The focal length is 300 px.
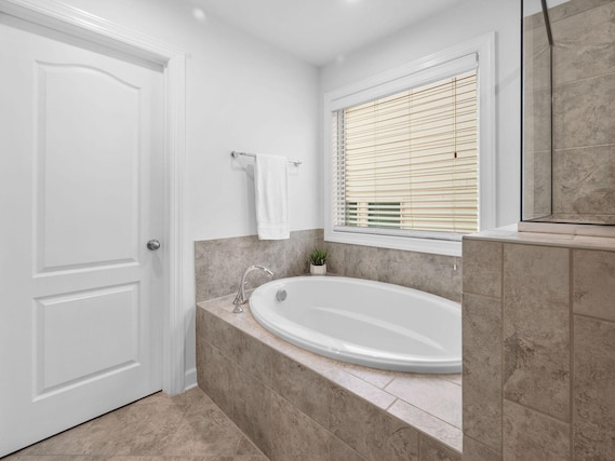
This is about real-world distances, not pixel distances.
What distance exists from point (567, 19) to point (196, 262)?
212 centimetres

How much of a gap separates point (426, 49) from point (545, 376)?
80.8 inches

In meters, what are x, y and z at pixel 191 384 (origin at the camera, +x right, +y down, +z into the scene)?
(-0.74, 0.99, 1.93)

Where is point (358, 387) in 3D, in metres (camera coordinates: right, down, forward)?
(0.17, 0.53, 1.03)

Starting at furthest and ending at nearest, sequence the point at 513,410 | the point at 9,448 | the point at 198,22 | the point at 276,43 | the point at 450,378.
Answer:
the point at 276,43
the point at 198,22
the point at 9,448
the point at 450,378
the point at 513,410

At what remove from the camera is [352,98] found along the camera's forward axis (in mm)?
2458

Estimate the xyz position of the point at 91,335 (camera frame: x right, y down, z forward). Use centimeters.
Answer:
(-116, 56, 162)

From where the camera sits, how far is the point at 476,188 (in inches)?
73.7

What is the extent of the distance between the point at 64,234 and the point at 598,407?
6.70 feet

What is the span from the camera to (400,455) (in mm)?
876

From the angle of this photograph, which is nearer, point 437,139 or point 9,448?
point 9,448

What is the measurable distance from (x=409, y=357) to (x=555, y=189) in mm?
851

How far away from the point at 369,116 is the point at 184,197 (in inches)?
61.6

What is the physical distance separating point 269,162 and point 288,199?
31 centimetres

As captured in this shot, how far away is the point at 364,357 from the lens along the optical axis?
1.16 metres

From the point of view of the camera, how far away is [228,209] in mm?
2097

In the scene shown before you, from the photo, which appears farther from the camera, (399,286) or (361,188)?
(361,188)

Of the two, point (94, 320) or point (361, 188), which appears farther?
point (361, 188)

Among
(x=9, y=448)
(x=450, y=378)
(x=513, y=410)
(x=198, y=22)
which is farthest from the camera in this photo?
(x=198, y=22)

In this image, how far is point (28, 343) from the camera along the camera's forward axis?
1452 mm

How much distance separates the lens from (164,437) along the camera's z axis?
59.1 inches

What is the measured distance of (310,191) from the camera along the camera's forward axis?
2.68 metres

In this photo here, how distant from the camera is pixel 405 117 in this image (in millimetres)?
2212
